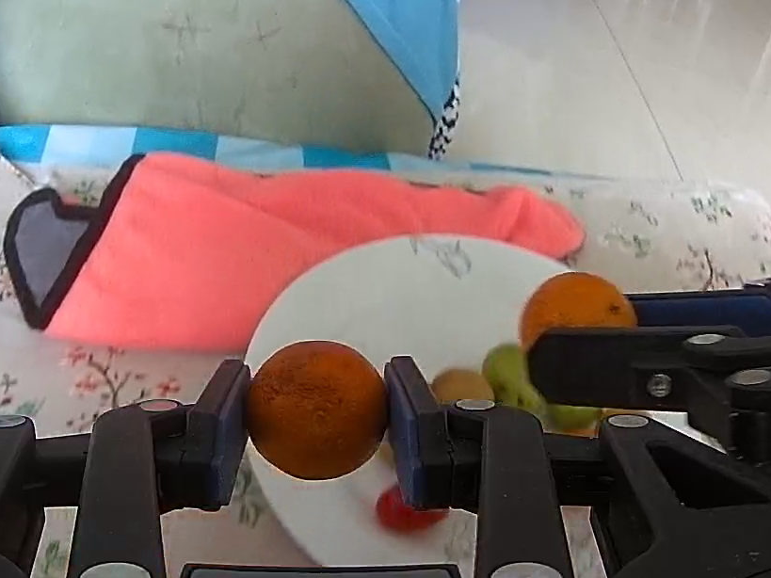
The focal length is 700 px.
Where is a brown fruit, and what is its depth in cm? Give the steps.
Pixel: (319, 408)
Edges: (317, 341), (317, 479)
Span in the image = 479 - 341 = 138 px
Real span ~ 2.8 cm
Distance = focal length * real span / span in the image = 700 * 2.8 / 138 = 14.2 cm
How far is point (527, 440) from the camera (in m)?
0.09
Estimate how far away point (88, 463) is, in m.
0.09
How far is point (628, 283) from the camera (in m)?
0.38
